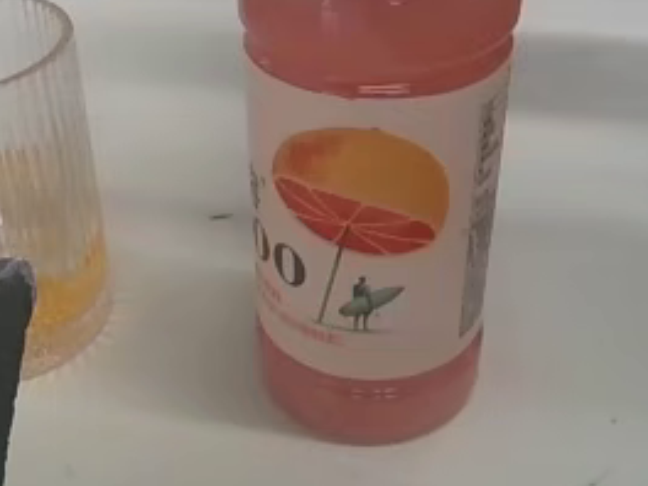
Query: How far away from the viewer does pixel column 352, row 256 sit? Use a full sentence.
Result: From the lens, pixel column 352, row 256 is about 226 millimeters away.
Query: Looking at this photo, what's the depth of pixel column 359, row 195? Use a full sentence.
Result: Pixel column 359, row 195 sits 216 millimeters from the camera.
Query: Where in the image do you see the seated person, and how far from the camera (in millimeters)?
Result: I can't answer that: there isn't a seated person in the photo.
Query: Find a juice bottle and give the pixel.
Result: column 376, row 177
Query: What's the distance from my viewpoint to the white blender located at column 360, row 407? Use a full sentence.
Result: I don't see any white blender in this image.
